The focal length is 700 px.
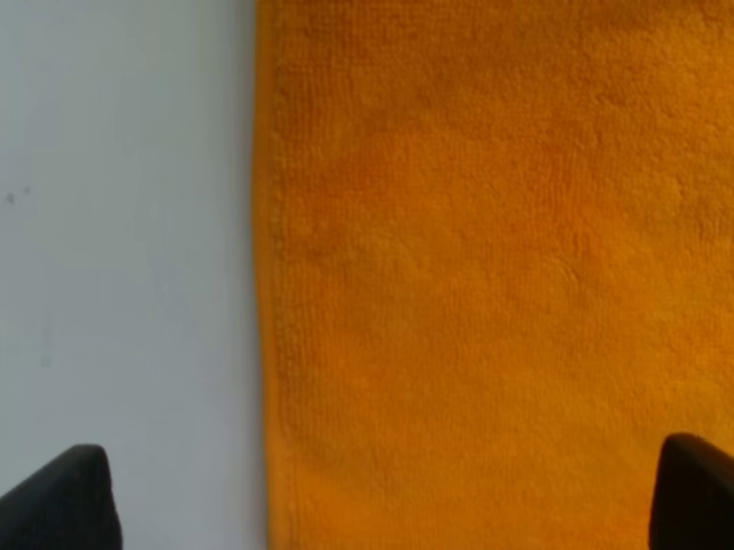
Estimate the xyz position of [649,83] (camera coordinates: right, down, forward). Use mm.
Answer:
(67, -46, 168)

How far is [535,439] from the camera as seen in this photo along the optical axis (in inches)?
7.70

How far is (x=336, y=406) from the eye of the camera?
7.16 inches

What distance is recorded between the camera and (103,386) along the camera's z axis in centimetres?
18.1

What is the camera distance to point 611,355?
19.1 cm

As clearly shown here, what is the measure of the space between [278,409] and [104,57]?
0.09 meters

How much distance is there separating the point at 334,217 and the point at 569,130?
0.199 feet

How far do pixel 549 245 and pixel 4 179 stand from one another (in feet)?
0.43

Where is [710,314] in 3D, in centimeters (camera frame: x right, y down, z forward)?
(9.2, 1.0, 19.1)

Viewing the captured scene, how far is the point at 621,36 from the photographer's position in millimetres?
163

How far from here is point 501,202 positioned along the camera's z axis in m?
0.17

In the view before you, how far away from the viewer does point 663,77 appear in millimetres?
168

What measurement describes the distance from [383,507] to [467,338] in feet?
0.17

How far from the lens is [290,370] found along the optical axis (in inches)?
7.01

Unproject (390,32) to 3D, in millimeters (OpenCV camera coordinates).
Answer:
(5, -54, 156)

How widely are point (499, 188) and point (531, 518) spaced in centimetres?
9.9

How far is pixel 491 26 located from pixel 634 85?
3.9cm

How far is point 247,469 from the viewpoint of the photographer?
0.19 metres
